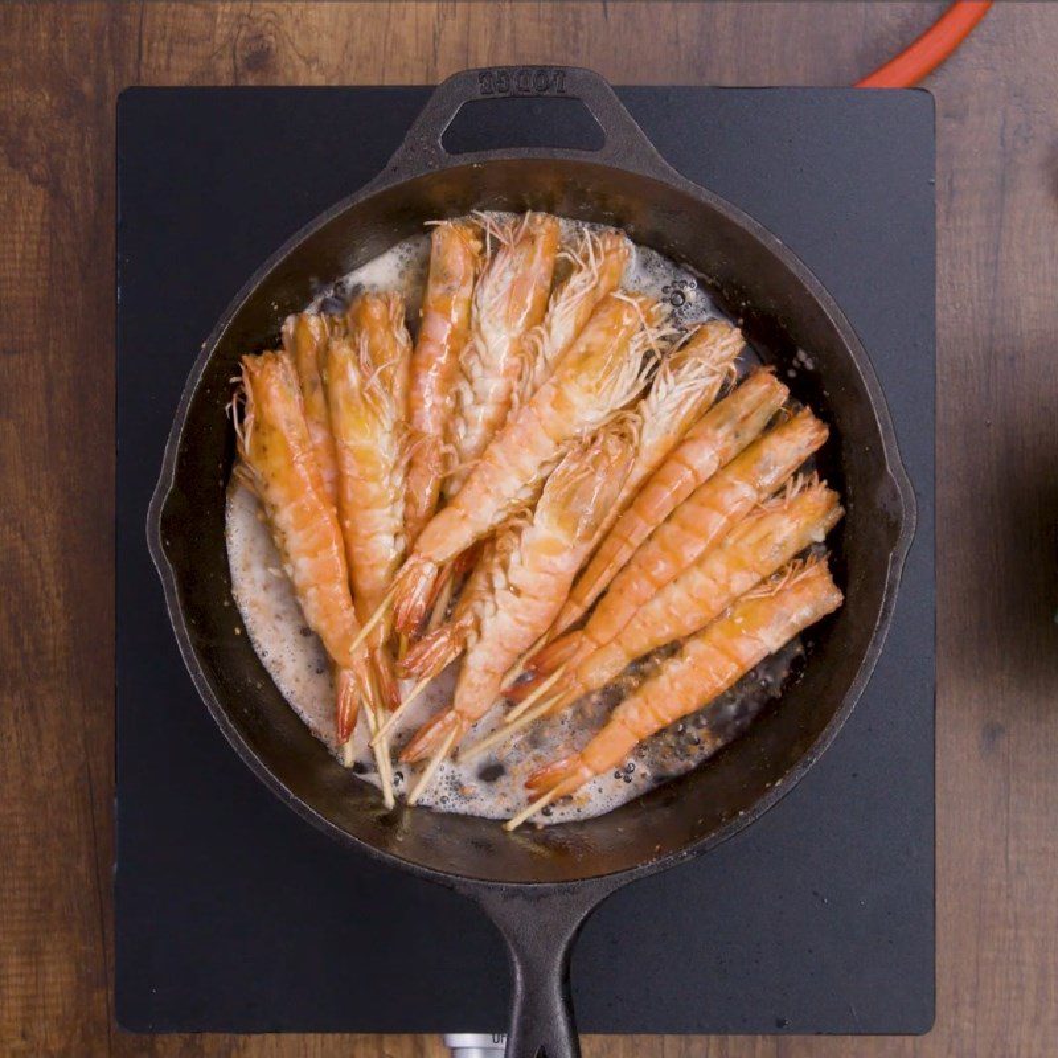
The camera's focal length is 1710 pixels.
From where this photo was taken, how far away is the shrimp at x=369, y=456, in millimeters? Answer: Maybe 606 mm.
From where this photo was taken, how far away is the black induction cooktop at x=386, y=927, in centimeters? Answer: 64.0 cm, roughly.
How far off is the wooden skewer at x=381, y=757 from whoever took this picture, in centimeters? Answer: Close to 60.6 cm.
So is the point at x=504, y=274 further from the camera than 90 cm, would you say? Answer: no
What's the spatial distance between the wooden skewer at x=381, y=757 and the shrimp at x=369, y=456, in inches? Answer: Close to 4.2 in.
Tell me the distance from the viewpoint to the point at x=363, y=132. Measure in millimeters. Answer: It's roughly 644 mm from the lens.
